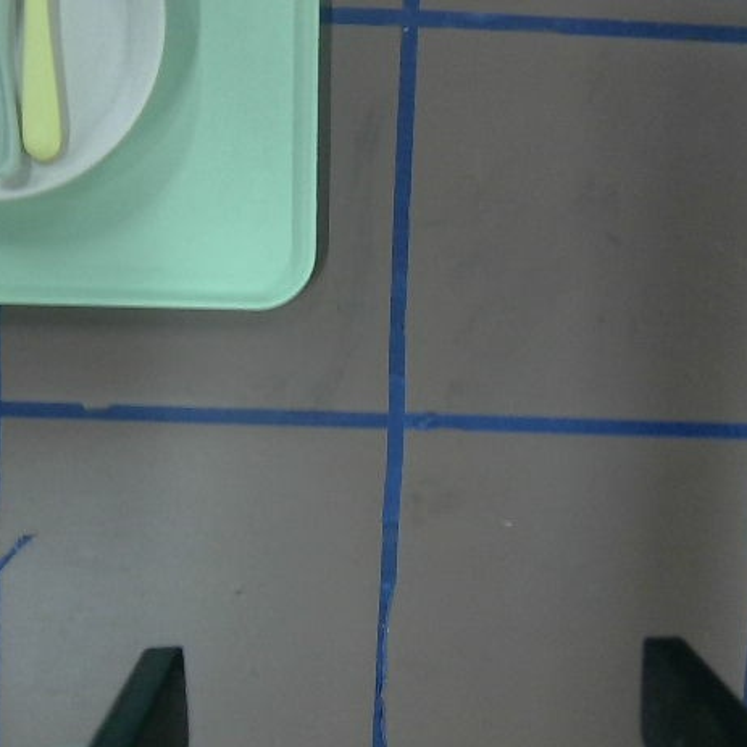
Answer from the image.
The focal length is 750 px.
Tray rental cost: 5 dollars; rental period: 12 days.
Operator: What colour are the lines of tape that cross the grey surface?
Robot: The lines of tape are blue.
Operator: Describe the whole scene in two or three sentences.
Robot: A grey surface is divided into a grid by strips of blue tape. In the top left corner, part of a light green tray holds a white round dish, with a yellow handle and a pale green item lying over the dish. Two dark gripper fingers show at the bottom left and bottom right.
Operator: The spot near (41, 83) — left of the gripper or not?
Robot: yes
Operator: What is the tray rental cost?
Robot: The tray rental cost is 5 dollars.
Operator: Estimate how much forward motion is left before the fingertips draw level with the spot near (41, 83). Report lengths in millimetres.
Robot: 290
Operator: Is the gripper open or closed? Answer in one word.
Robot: Open
